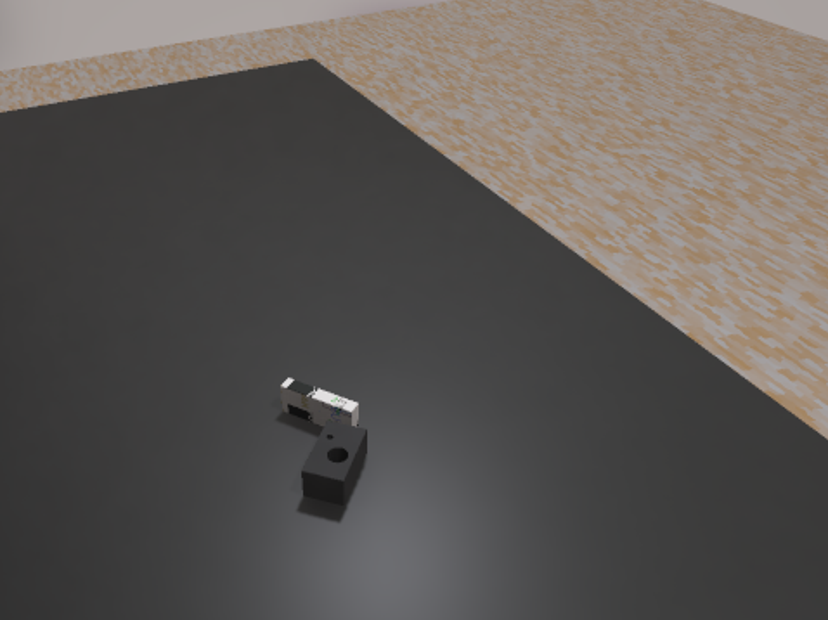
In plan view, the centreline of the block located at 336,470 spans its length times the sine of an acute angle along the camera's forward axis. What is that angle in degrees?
75 deg

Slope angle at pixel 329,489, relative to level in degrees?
90 deg

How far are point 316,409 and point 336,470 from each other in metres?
0.11 m

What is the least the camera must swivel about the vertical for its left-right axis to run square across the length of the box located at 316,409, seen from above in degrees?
66 deg

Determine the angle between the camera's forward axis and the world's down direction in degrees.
54 deg

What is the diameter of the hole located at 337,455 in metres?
0.02 m

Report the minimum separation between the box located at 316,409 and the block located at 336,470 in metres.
0.02 m

